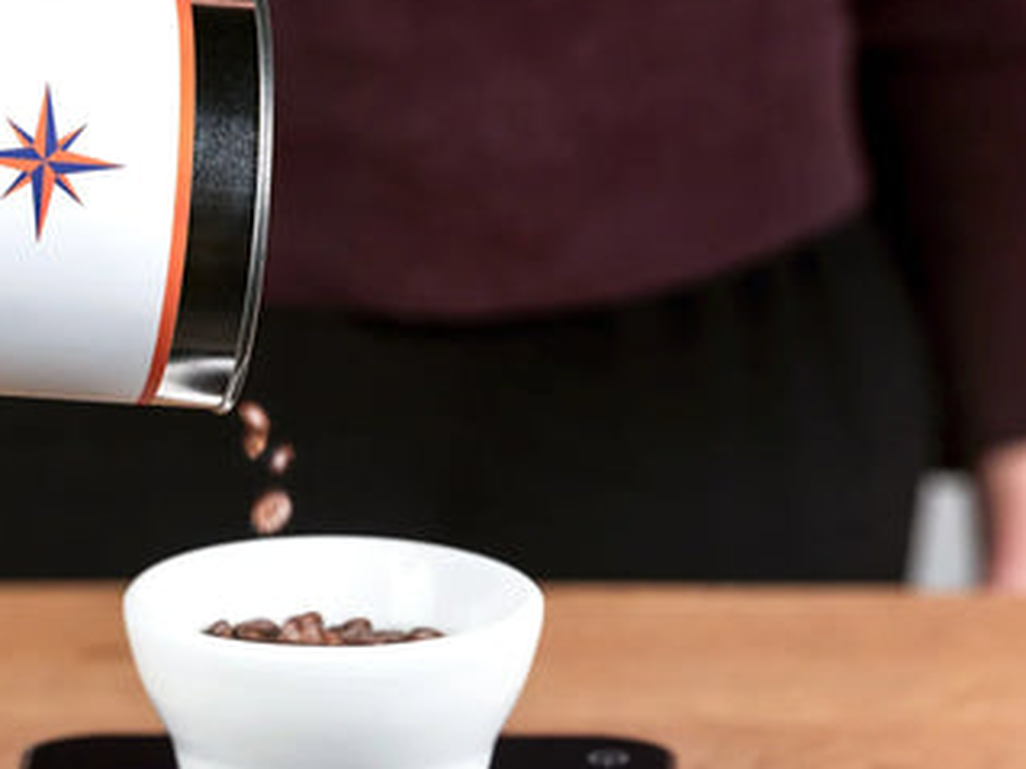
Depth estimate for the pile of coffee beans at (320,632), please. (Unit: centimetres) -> Depth: 101.0cm.
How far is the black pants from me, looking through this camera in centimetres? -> 143.0cm.
